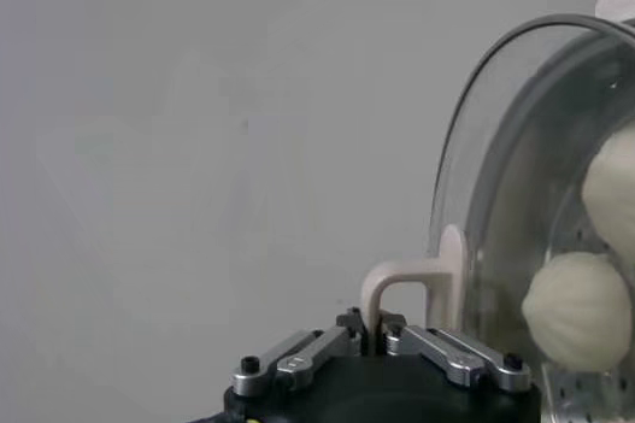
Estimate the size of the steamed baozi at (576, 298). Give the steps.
True size ≈ 7.5 cm
Edge pixels: (576, 252), (576, 370)
Apparent size = 370 − 252 = 118 px
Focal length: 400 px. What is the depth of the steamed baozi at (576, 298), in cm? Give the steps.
Depth = focal length × true size / apparent size = 400 × 7.5 / 118 = 25.4 cm
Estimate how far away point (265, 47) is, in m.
0.50
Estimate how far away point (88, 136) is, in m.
0.52
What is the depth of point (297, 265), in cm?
53.5
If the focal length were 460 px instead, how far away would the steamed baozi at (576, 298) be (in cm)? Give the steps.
Depth = focal length × true size / apparent size = 460 × 7.5 / 118 = 29.2 cm
